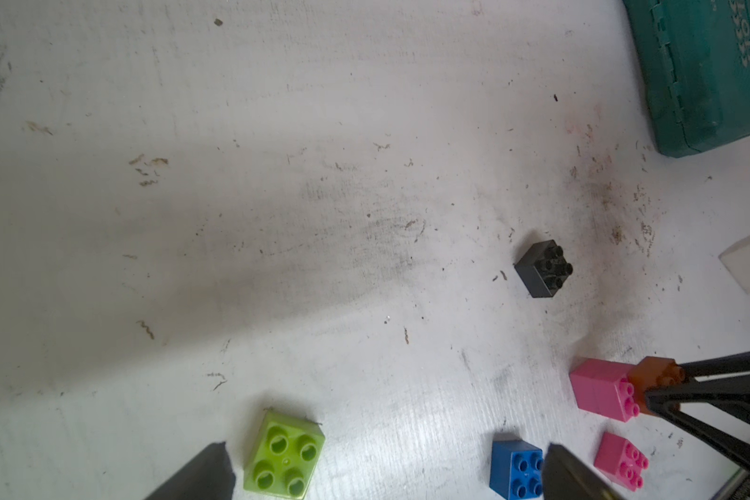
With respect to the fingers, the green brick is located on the left.
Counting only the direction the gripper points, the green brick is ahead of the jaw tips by 1.7 inches.
